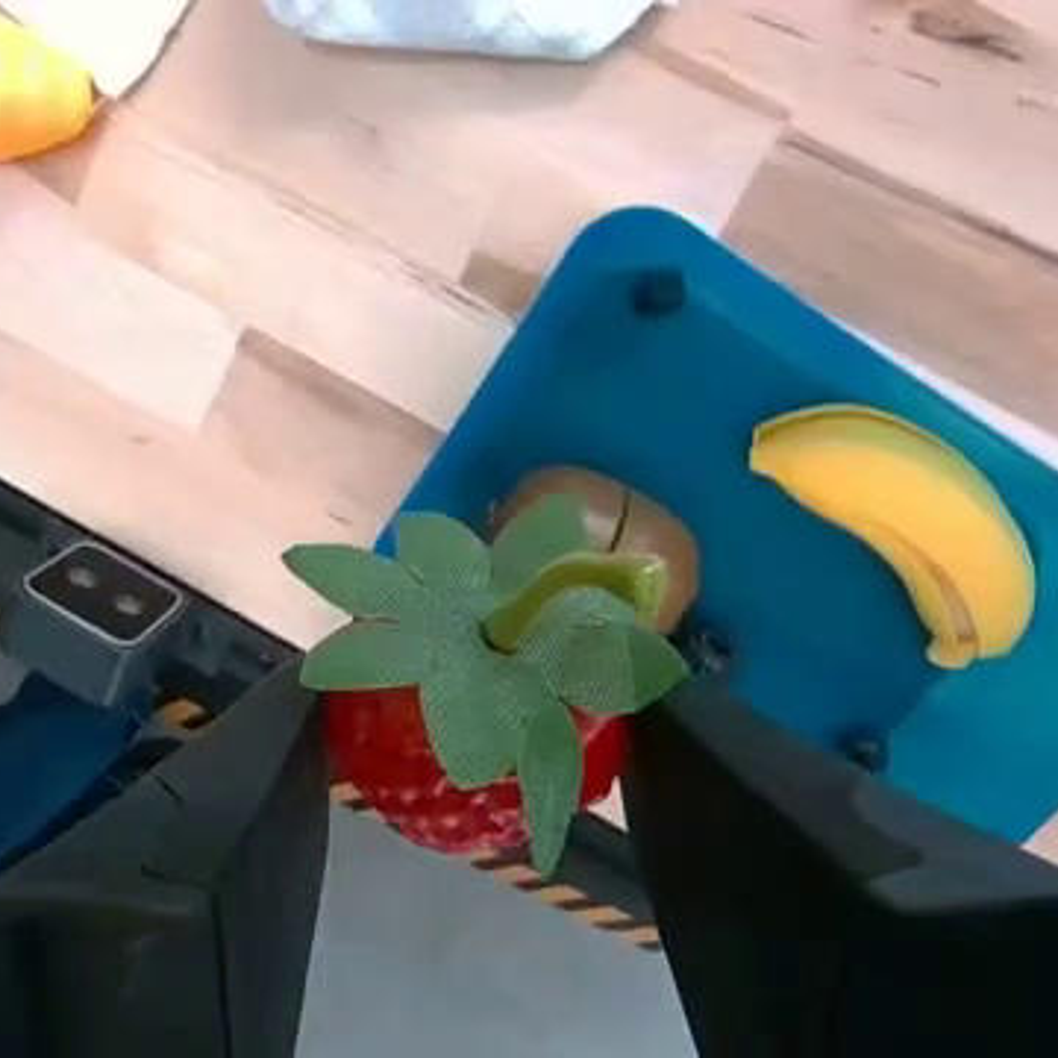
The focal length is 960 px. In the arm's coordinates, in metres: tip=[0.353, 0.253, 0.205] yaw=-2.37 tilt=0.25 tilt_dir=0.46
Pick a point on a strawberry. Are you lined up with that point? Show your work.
Strawberry: at (471, 739)
Where the gripper would land: (487, 689)
Offset right in the picture ≈ 0.001 m
Offset up in the picture ≈ 0.003 m
Picture right, in the arm's axes = (cos(yaw), sin(yaw)) = (cos(-2.37), sin(-2.37)) = (-0.717, -0.697)
Picture up, in the arm's axes = (-sin(yaw), cos(yaw)) = (0.697, -0.717)
Move = offset right × picture right + offset up × picture up = 0.001 × (-0.717, -0.697) + 0.003 × (0.697, -0.717) = (0.001, -0.003) m
Target = tip + move = (0.353, 0.253) + (0.001, -0.003) = (0.354, 0.250) m
Length of the move = √(0.001² + (-0.003)²) = 0.003 m
Lined up (within 0.02 m)? 0.003 < 0.02, so yes
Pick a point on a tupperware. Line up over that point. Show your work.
Tupperware: at (818, 630)
Where the gripper would land: (487, 689)
Offset right in the picture ≈ 0.078 m
Offset up in the picture ≈ -0.069 m (measured parallel to the ground, though from here the point appears above the landing spot)
Picture right, in the arm's axes = (cos(yaw), sin(yaw)) = (cos(-2.37), sin(-2.37)) = (-0.717, -0.697)
Picture up, in the arm's axes = (-sin(yaw), cos(yaw)) = (0.697, -0.717)
Move = offset right × picture right + offset up × picture up = 0.078 × (-0.717, -0.697) + (-0.069) × (0.697, -0.717) = (-0.104, -0.005) m
Target = tip + move = (0.353, 0.253) + (-0.104, -0.005) = (0.249, 0.248) m
Length of the move = √((-0.104)² + (-0.005)²) = 0.104 m
Already lined up (within 0.02 m)? 0.104 ≥ 0.02, so no
